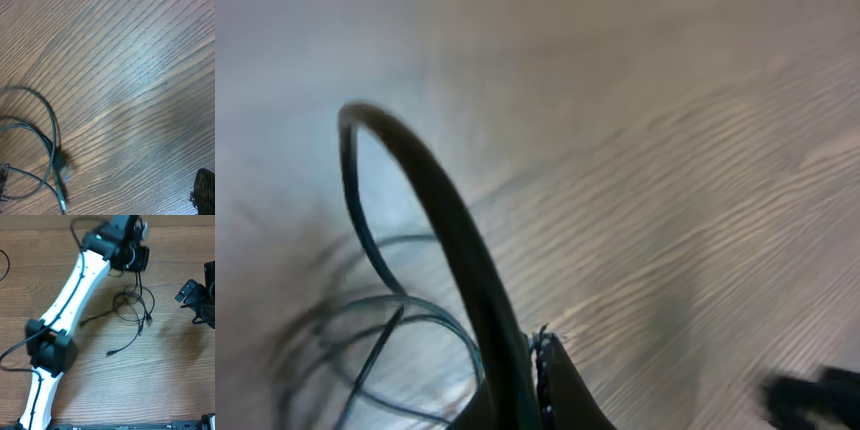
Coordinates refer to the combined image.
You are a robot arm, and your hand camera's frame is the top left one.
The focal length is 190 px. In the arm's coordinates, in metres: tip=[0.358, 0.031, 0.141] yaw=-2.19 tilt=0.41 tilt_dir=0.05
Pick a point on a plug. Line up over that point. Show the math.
Plug: pixel (59, 164)
Spot straight below the gripper: (134, 122)
Offset right in the picture ≈ -0.104 m
Offset up in the picture ≈ -0.067 m
Picture right, in the arm's axes = (cos(yaw), sin(yaw)) = (cos(-2.19), sin(-2.19)) = (-0.580, -0.814)
Picture up, in the arm's axes = (-sin(yaw), cos(yaw)) = (0.814, -0.580)
Move = offset right * picture right + offset up * picture up = -0.104 * (-0.580, -0.814) + (-0.067) * (0.814, -0.580) = (0.006, 0.124) m
Target = tip + move = (0.358, 0.031) + (0.006, 0.124) = (0.364, 0.155) m
Length of the move = sqrt(0.006^2 + 0.124^2) = 0.124 m
Already lined up (within 0.02 m)? 0.124 >= 0.02, so no
